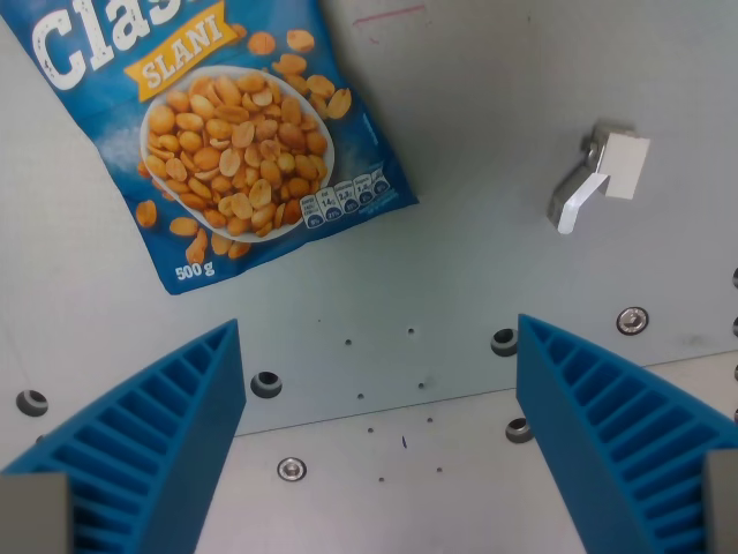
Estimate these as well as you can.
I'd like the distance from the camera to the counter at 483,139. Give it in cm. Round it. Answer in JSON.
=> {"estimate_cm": 42}
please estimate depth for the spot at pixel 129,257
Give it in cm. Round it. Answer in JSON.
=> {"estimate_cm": 45}
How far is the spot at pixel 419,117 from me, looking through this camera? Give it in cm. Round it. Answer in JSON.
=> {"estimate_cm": 41}
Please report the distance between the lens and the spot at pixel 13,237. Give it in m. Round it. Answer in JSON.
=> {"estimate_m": 0.44}
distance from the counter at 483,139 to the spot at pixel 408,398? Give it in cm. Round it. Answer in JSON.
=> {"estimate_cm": 20}
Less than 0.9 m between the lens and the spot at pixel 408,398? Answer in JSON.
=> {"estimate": true}
